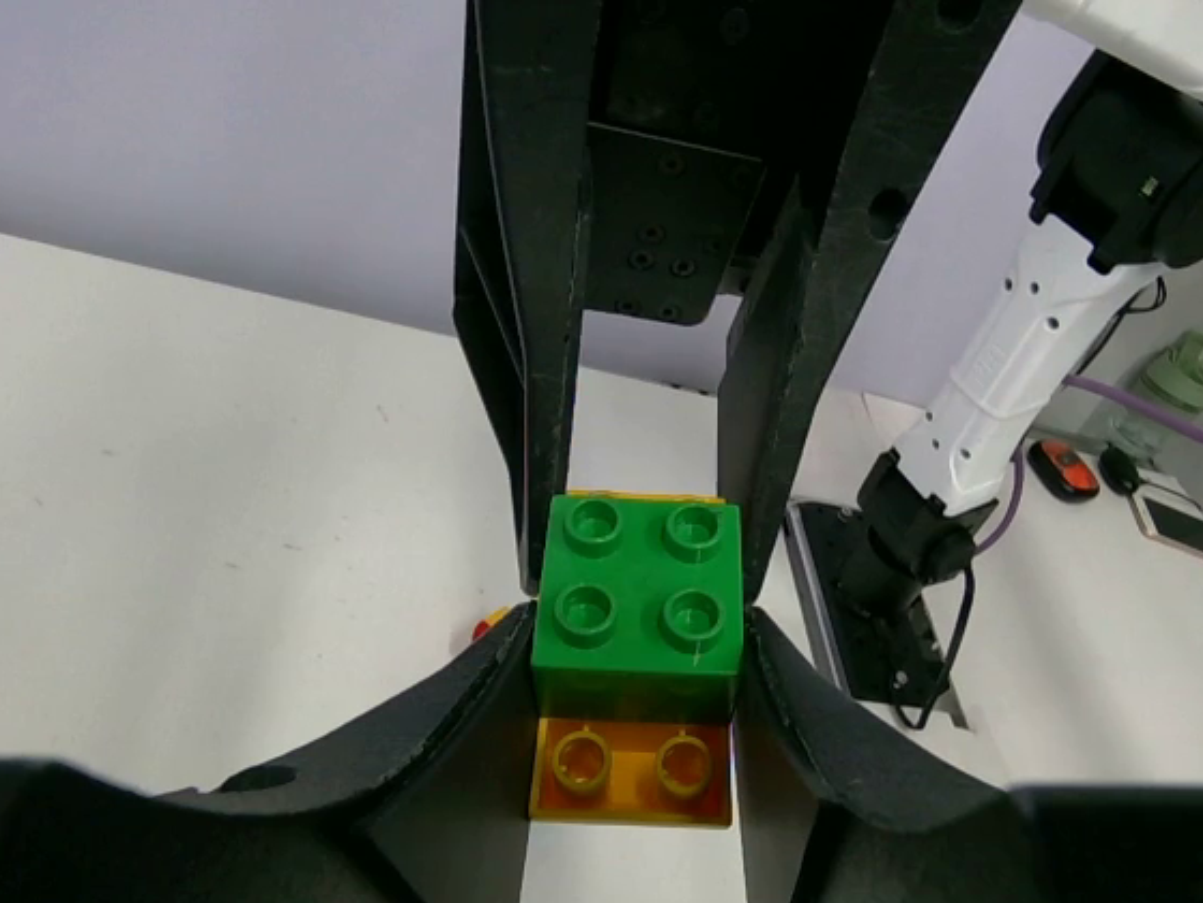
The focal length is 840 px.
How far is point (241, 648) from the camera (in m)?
0.476
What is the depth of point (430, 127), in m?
0.650
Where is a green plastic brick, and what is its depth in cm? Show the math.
Position in the image: (639, 622)
Edge pixels: (634, 718), (644, 499)
Size in the image = √((644 - 634)² + (718 - 499)²) = 219 px
Real size ≈ 3.5 cm
Distance from the camera = focal length × real size / size in the image = 840 × 3.5 / 219 = 13.4 cm
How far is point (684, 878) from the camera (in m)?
0.475
